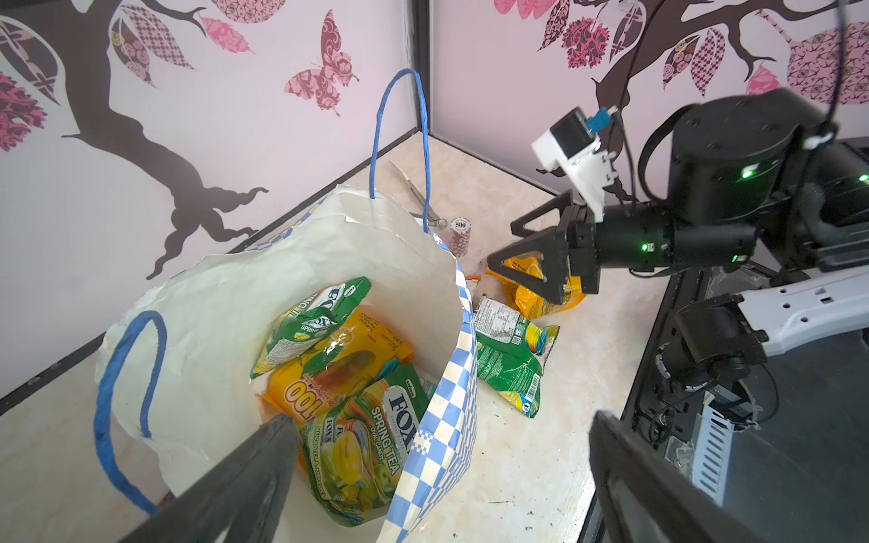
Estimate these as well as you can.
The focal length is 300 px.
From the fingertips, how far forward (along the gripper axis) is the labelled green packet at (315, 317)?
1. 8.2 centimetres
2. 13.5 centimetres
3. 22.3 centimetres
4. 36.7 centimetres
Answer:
3.
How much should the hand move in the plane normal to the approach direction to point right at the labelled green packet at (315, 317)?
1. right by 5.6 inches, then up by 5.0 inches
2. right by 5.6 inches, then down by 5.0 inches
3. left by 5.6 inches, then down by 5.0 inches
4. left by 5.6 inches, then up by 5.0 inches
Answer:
3.
